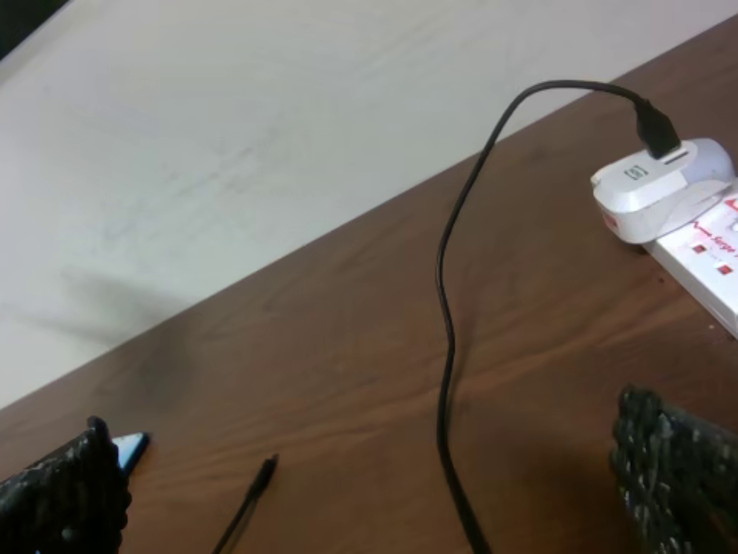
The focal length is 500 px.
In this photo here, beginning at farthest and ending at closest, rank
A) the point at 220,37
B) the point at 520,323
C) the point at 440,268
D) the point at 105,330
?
1. the point at 105,330
2. the point at 220,37
3. the point at 440,268
4. the point at 520,323

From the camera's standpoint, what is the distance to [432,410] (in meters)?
0.322

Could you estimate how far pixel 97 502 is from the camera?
0.278ft

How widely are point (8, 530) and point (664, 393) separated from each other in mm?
271

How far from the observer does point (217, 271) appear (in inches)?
26.72

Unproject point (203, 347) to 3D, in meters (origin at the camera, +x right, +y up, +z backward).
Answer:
(-0.194, -0.082, -0.578)

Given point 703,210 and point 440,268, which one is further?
point 440,268

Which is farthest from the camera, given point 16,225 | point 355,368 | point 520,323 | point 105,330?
point 105,330

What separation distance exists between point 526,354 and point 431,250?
17.6 cm

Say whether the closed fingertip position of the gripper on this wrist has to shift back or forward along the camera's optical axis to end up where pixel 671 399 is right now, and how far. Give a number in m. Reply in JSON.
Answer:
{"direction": "forward", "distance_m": 0.152}

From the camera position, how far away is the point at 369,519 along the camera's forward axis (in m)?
0.284

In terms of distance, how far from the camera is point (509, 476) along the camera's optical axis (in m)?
0.260

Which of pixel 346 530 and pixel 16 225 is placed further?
pixel 16 225

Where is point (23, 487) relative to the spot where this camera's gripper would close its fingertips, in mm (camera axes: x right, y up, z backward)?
(-45, 5, 26)

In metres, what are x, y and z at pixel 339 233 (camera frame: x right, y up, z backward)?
(-0.038, 0.054, -0.620)

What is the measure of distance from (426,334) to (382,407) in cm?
6.7

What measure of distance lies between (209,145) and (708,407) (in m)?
0.538

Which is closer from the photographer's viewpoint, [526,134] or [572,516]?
[572,516]

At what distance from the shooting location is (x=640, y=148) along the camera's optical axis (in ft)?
1.374

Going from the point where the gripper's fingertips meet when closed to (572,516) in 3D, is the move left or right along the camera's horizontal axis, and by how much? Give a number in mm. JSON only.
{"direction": "right", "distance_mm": 96}

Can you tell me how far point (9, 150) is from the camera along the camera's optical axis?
588 mm

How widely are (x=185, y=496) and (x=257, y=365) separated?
0.439ft

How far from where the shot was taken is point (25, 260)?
671mm

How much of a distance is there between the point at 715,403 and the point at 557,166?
28.2cm

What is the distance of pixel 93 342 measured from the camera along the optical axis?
2.451 feet

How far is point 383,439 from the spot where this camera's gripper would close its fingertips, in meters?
0.240

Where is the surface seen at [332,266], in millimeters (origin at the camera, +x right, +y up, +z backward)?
(-41, 11, -556)
